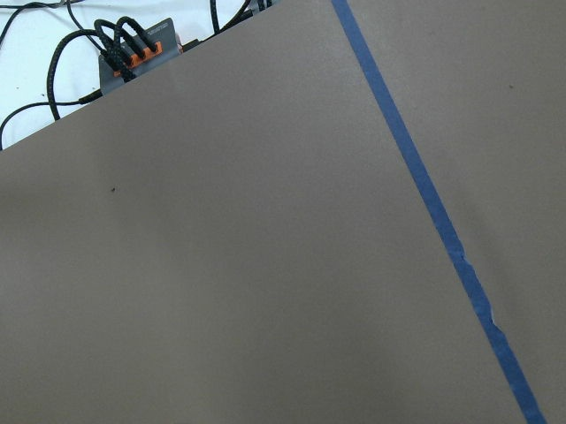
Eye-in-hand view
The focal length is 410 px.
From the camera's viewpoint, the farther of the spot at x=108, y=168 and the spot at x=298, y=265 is the spot at x=108, y=168.
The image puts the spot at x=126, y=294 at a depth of 30.9 centimetres.
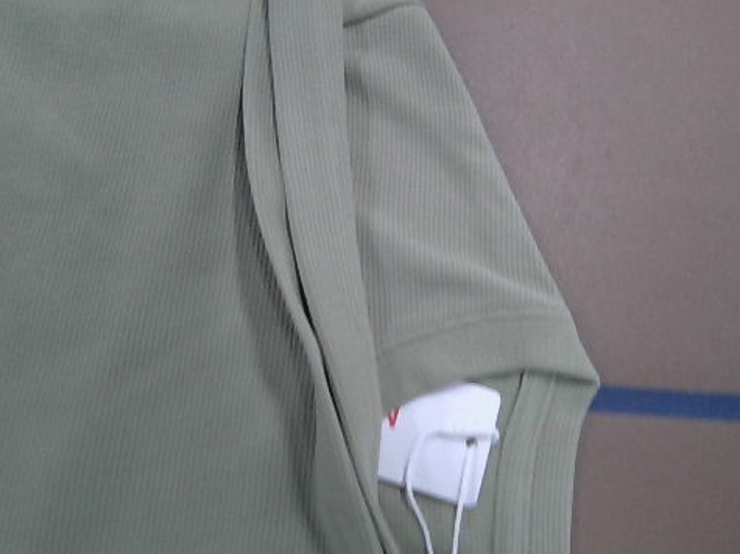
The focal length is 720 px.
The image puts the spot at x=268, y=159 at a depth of 27.6 centimetres.
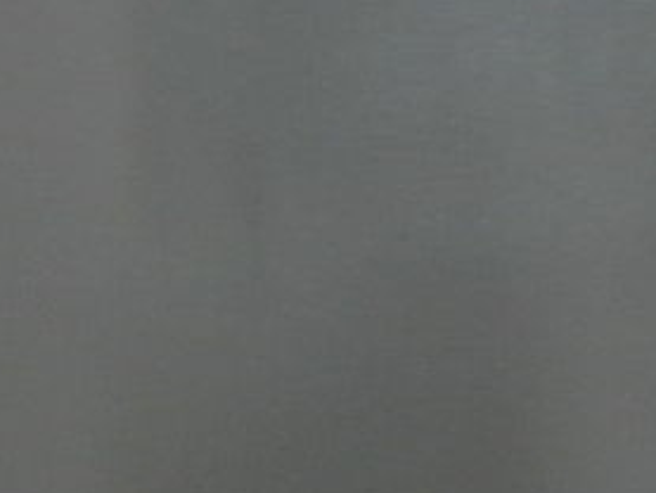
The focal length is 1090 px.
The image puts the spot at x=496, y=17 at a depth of 33.1 centimetres.
